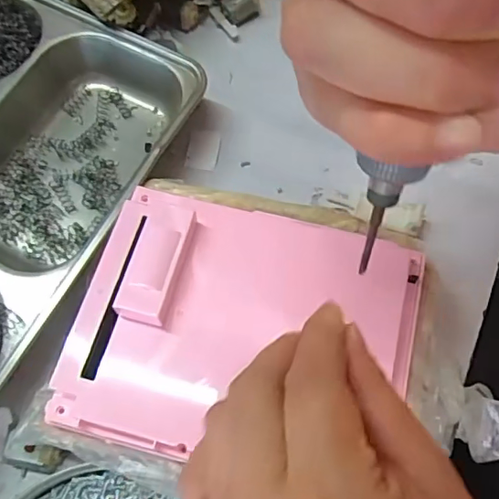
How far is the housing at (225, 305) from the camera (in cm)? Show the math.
Endpoints: (79, 308), (408, 381)
Physical span ≈ 15.8 cm
Span in the image = √((408 - 79)² + (381 - 308)²) = 337 px
Focal length ≈ 530 px
Depth = focal length × physical span / span in the image = 530 × 15.8 / 337 = 24.8 cm
